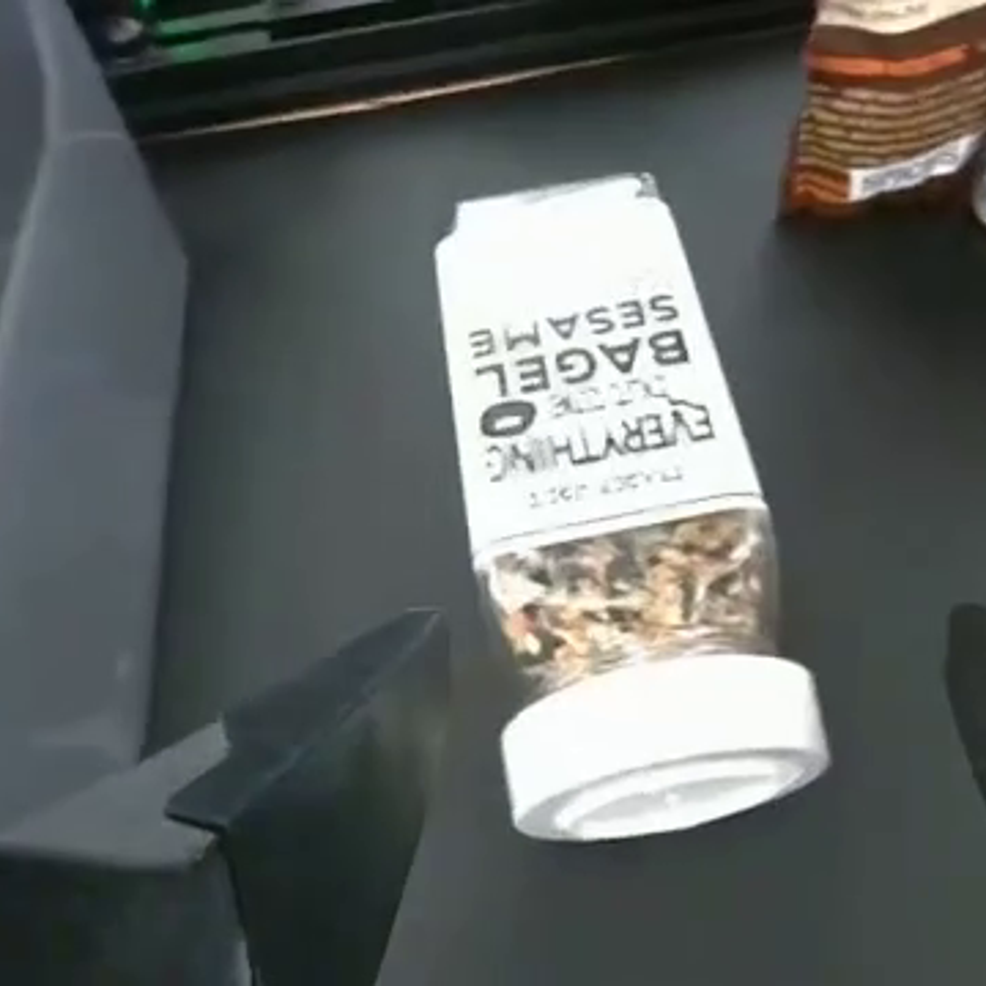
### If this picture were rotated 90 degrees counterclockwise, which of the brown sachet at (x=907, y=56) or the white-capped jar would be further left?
the brown sachet

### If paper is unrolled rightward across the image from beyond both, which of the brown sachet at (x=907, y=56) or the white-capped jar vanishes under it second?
the brown sachet

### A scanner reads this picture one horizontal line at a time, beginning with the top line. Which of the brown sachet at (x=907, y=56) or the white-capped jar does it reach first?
the brown sachet

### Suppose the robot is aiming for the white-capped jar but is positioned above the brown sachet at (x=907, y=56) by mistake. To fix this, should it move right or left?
left

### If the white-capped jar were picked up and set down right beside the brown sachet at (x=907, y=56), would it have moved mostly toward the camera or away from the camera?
away from the camera

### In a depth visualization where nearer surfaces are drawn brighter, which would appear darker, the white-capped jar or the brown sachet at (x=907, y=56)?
the brown sachet

